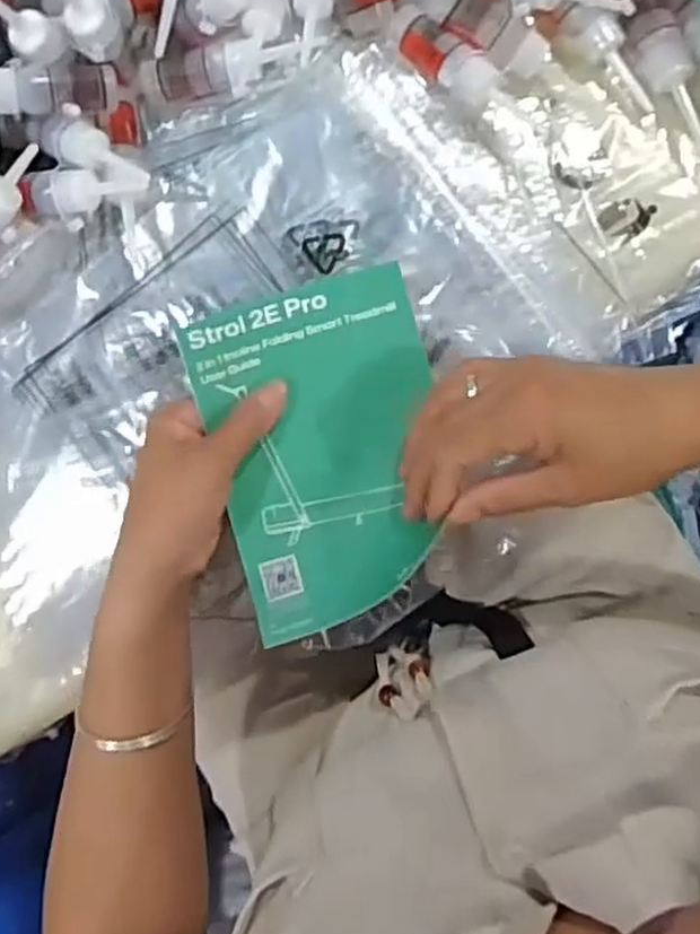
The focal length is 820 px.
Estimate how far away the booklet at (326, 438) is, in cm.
42.6
